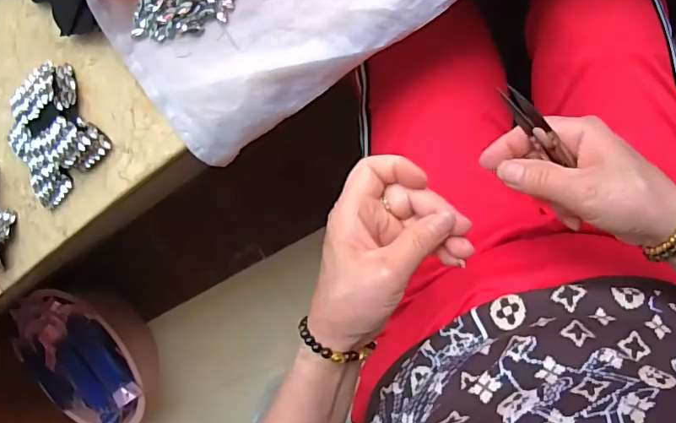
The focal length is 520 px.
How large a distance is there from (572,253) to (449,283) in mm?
97

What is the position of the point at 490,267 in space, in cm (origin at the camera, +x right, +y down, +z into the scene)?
(11.4, 4.2, 37.8)

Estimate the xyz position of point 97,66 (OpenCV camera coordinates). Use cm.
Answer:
(-20.6, -12.1, 39.9)

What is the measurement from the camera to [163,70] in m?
0.38

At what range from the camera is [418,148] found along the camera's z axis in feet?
1.35

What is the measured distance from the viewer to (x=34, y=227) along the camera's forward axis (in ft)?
1.53

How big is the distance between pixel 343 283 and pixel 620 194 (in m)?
0.17

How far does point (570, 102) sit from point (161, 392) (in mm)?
1100

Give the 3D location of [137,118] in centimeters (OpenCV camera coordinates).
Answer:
(-16.5, -7.5, 40.0)

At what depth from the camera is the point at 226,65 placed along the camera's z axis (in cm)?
36.6

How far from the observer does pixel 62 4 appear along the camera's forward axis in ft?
1.22

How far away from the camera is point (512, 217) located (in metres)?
0.42

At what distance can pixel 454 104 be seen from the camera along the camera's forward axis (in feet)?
1.30

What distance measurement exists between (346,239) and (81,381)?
95.8 centimetres

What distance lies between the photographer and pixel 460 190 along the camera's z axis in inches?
16.42

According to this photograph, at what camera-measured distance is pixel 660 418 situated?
18.8 centimetres

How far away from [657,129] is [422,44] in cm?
20.1
